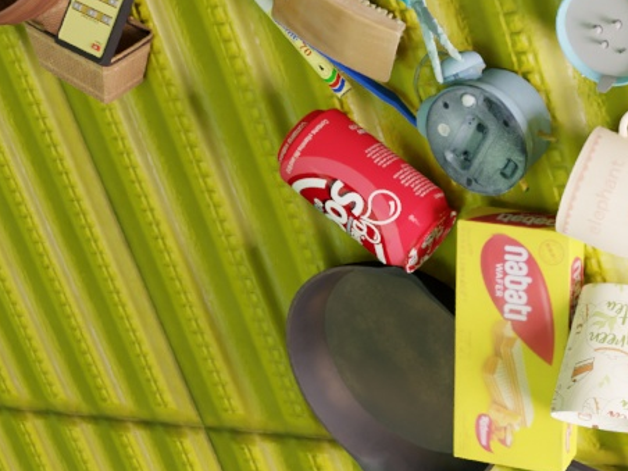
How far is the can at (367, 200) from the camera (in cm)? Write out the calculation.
Endpoints: (292, 128), (437, 249)
Real span ≈ 15.3 cm
Span in pixels = √((437 − 292)² + (249 − 128)²) = 189 px
Focal length ≈ 1270 px
Distance from the camera = focal length × real span ÷ span in pixels = 1270 × 15.3 ÷ 189 = 102.8 cm
